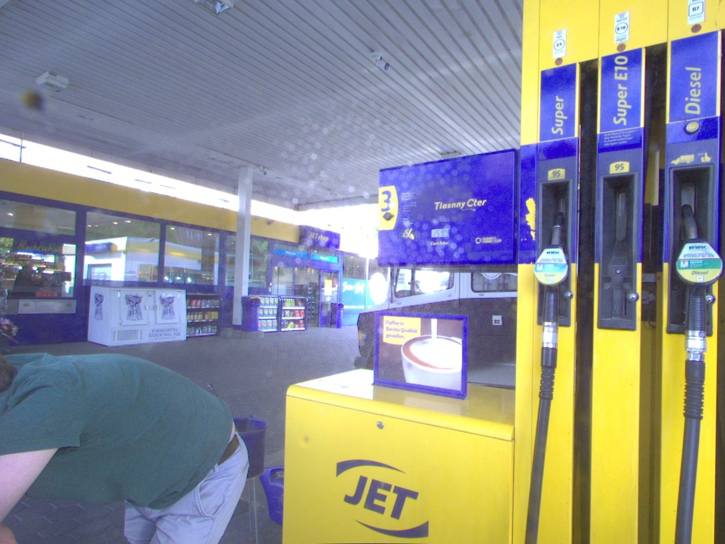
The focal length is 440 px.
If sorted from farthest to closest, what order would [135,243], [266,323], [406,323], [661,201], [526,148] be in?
[135,243], [266,323], [406,323], [526,148], [661,201]

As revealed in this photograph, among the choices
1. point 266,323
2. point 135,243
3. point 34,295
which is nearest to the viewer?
point 34,295

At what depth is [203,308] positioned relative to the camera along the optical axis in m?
12.4

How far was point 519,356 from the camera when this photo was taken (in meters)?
5.11

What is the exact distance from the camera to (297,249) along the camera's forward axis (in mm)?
17489

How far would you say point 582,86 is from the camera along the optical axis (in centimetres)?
132

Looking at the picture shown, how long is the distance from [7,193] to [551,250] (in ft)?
35.1

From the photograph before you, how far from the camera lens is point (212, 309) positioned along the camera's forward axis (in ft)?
41.0

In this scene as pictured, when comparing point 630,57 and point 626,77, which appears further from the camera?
point 626,77

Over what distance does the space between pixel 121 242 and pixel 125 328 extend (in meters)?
7.08

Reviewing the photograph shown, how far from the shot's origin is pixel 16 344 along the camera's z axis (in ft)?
28.9

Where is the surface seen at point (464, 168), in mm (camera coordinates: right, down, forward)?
(298, -289, 1302)

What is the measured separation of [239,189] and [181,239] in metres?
2.67

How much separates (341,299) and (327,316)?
40.0 inches

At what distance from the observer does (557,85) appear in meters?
1.16

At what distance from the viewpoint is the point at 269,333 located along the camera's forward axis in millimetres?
13330

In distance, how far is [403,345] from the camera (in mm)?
5991

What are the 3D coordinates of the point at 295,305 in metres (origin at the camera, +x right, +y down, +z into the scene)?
(-2.23, 1.09, 14.89)

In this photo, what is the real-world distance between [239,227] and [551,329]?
971 cm

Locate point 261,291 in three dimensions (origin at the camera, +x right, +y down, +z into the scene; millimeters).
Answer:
(-3208, 589, 14201)

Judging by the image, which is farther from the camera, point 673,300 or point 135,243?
point 135,243

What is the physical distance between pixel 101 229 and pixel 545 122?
601 inches

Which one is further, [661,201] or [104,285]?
[104,285]
